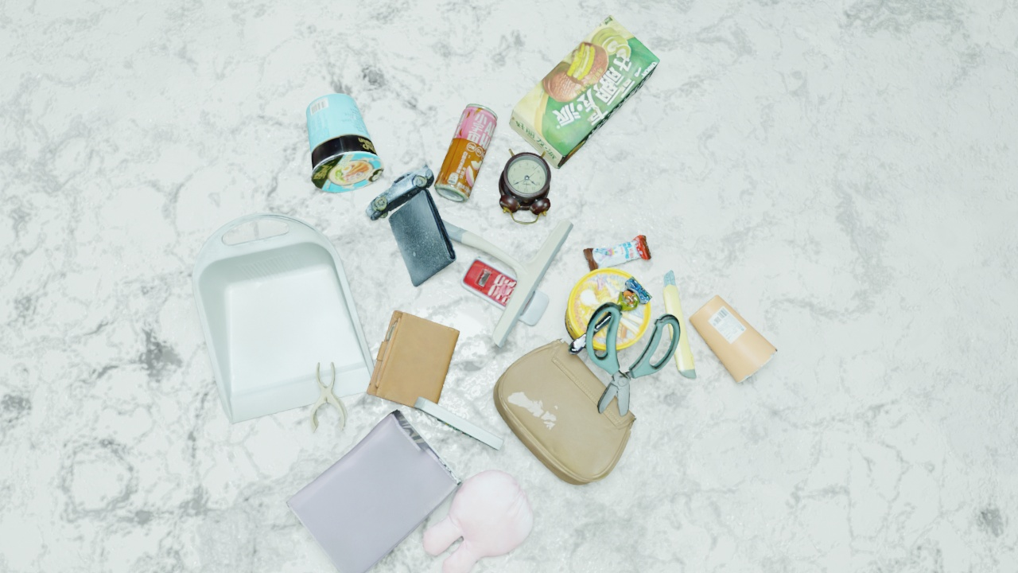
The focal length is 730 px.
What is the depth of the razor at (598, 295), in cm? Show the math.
Opposite edges: (566, 309), (650, 309)
Physical size across the view ~ 11.7 cm
Size in the image = 650 - 566 = 84 px
Depth = focal length * physical size / size in the image = 730 * 11.7 / 84 = 101.7 cm
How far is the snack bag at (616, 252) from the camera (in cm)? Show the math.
Opposite edges: (587, 261), (648, 246)
Physical size across the view ~ 9.9 cm
Size in the image = sqrt((648 - 587)**2 + (261 - 246)**2) = 63 px
Depth = focal length * physical size / size in the image = 730 * 9.9 / 63 = 114.7 cm
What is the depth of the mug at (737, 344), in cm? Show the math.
Opposite edges: (703, 304), (760, 368)
Physical size across the view ~ 13.0 cm
Size in the image = sqrt((760 - 703)**2 + (368 - 304)**2) = 86 px
Depth = focal length * physical size / size in the image = 730 * 13.0 / 86 = 110.3 cm
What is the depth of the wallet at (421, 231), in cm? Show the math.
Opposite edges: (407, 201), (436, 274)
Physical size across the view ~ 11.7 cm
Size in the image = sqrt((436 - 407)**2 + (274 - 201)**2) = 79 px
Depth = focal length * physical size / size in the image = 730 * 11.7 / 79 = 108.1 cm
